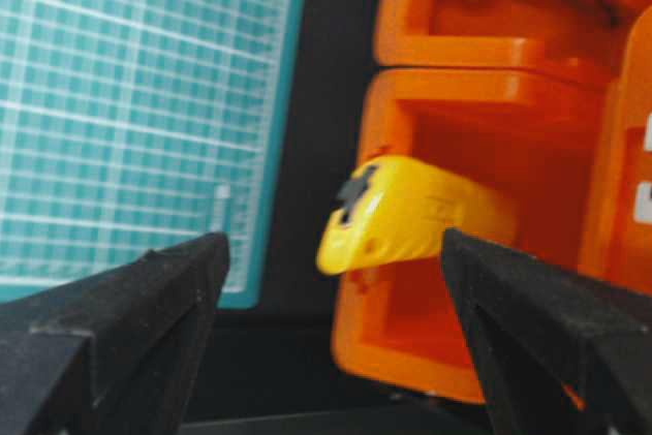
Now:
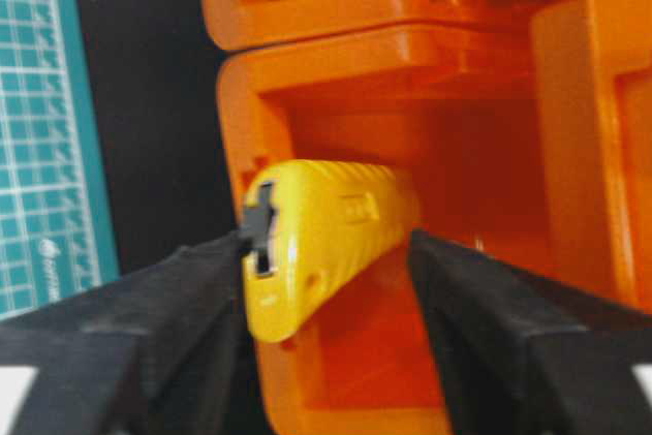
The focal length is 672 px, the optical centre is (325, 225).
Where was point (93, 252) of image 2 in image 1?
[253, 204]
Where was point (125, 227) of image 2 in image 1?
[285, 196]
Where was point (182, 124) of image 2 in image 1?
[355, 129]
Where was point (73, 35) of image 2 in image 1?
[291, 38]
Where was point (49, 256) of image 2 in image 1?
[219, 199]
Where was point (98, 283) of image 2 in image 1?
[252, 232]
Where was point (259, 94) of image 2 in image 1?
[397, 101]
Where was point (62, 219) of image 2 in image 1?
[237, 173]
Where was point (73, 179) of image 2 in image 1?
[256, 145]
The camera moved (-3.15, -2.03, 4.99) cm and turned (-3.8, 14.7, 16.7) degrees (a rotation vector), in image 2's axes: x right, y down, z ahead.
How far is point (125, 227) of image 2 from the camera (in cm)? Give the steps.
In image 1: (285, 196)
Lens distortion: small
Corrected for the turn = (285, 196) rotated by (3.8, -14.7, -16.7) degrees = (93, 188)
Disparity in y = 188 - 227 = -39 px
Pixels from centre = 188 - 225 = -37 px
Depth = (focal length * move down - pixels from centre * move ahead) / disparity = (672 * (-2.03) - (-37) * 4.99) / (-39) = (-1364.16 - (-184.63)) / (-39) = -1179.53 / (-39) = 30.2 cm
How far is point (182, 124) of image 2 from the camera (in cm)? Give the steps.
In image 1: (355, 129)
Lens distortion: small
Corrected for the turn = (355, 129) rotated by (3.8, -14.7, -16.7) degrees = (145, 101)
Disparity in x = 145 - 182 = -37 px
Pixels from centre = 145 - 325 = -180 px
Depth = (focal length * move right - pixels from centre * move ahead) / disparity = (672 * (-3.15) - (-180) * 4.99) / (-37) = (-2116.8 - (-898.2)) / (-37) = -1218.6 / (-37) = 32.9 cm
